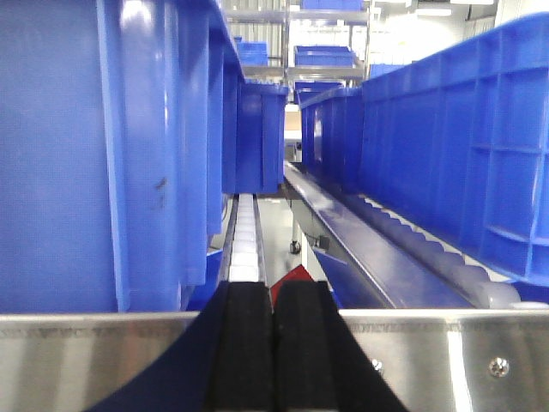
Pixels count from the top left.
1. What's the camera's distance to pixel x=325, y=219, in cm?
50.2
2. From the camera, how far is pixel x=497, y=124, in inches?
11.7
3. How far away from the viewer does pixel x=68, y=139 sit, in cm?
19.4
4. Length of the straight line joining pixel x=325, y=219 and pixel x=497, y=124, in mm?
239
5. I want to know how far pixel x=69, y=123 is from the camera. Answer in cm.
19.3
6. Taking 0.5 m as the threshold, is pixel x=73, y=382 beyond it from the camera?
No
